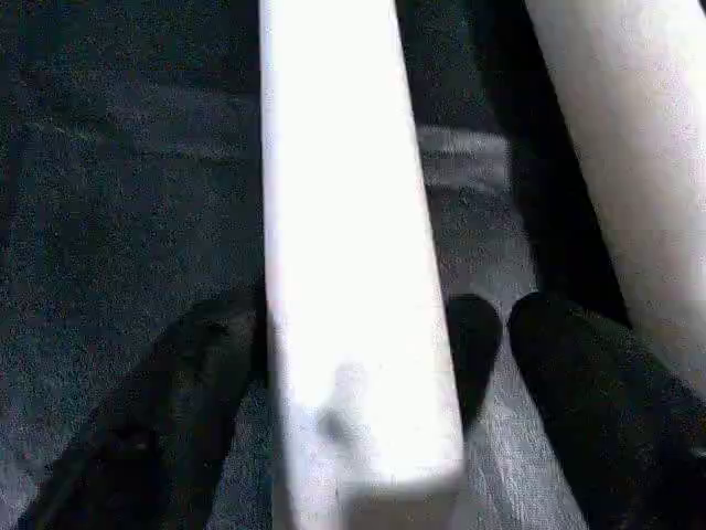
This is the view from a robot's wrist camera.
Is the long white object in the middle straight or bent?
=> It is straight.
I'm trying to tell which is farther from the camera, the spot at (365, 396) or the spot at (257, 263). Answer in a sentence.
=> Comparing how far the spot at (365, 396) and the spot at (257, 263) are from the camera, the farther is the spot at (257, 263).
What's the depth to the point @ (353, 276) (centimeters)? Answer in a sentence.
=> Along the camera's viewing axis, the point @ (353, 276) is 7.7 cm out.
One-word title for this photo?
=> Monochrome
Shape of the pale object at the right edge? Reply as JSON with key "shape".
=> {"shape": "cylinder"}
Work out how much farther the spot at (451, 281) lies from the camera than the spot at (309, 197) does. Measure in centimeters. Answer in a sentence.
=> The camera's distance to the spot at (451, 281) is greater than its distance to the spot at (309, 197) by 4.5 cm.
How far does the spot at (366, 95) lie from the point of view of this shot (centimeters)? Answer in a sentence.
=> The picture puts the spot at (366, 95) at a depth of 8.6 cm.
